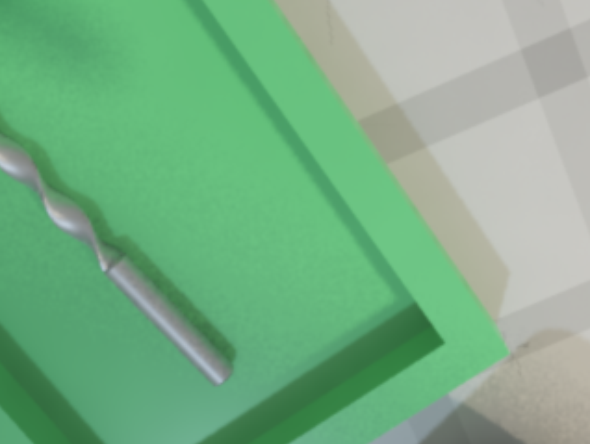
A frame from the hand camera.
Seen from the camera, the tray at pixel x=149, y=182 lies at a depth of 16.7 cm.
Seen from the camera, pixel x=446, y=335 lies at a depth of 16.4 cm.
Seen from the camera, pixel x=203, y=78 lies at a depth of 16.3 cm.
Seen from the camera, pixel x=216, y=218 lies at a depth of 16.9 cm.
